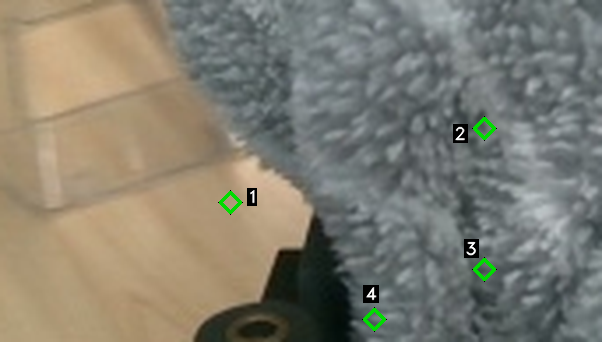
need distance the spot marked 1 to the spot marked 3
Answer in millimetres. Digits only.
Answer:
251
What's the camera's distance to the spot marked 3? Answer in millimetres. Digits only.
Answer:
73
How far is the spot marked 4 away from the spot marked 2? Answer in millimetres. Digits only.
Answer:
22
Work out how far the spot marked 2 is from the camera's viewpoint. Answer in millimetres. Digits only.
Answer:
71
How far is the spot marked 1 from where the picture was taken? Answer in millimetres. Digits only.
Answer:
320
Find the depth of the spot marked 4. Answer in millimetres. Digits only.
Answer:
77
